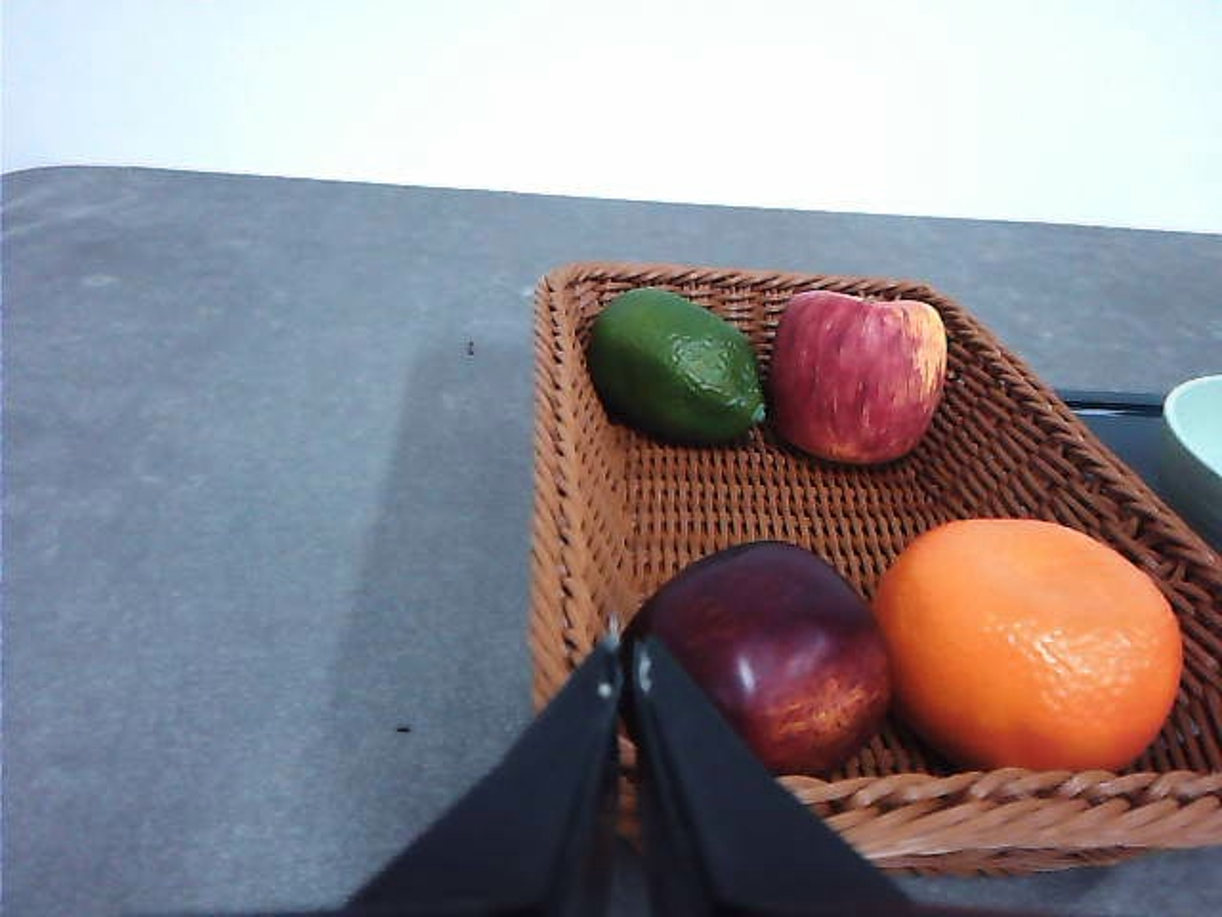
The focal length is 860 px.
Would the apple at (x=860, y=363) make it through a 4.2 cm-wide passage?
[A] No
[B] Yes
[A] No

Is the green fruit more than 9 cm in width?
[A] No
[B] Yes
[A] No

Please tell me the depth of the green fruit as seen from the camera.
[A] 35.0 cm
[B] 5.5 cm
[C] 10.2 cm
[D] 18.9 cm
[A] 35.0 cm

